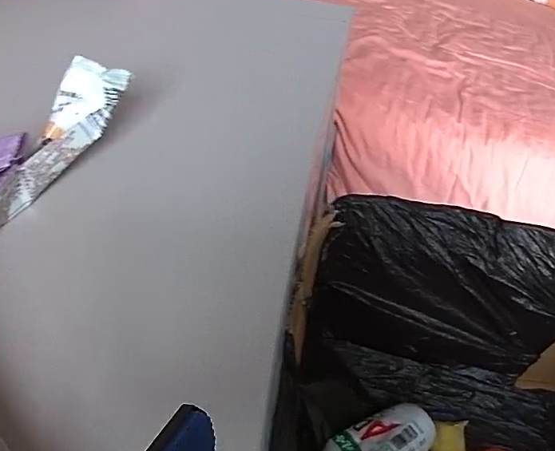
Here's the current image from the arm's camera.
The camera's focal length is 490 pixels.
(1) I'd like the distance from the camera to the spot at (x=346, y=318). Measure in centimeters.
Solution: 42.8cm.
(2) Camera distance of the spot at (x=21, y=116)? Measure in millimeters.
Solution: 285mm.
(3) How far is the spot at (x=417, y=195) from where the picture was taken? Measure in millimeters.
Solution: 873mm.
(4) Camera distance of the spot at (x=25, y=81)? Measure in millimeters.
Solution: 316mm.
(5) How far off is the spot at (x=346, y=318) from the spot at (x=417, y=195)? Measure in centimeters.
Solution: 50.4cm.
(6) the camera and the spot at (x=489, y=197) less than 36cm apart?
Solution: No.
